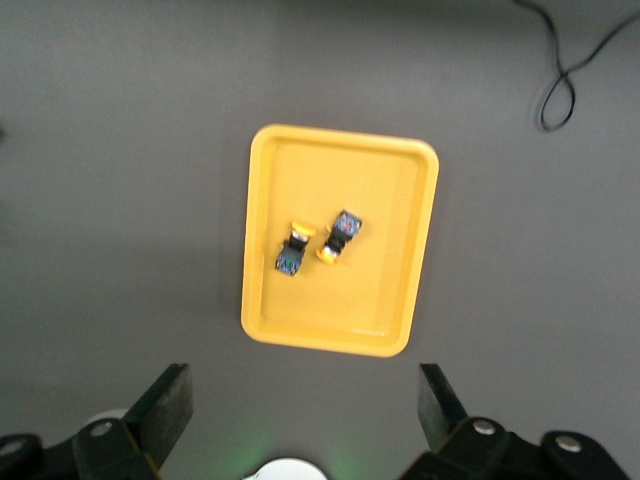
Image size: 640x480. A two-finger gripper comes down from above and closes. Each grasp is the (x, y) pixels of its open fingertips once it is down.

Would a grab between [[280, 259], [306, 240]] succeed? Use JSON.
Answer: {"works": false, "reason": "too_narrow"}

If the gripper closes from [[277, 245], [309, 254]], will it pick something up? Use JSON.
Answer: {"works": true}

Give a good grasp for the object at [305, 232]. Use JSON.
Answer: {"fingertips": [[278, 237], [312, 253]]}

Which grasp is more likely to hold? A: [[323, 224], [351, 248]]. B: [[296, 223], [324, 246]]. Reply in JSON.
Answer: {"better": "A", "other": "finger_hits_object"}

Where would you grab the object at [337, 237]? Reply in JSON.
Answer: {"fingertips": [[324, 226], [353, 244]]}

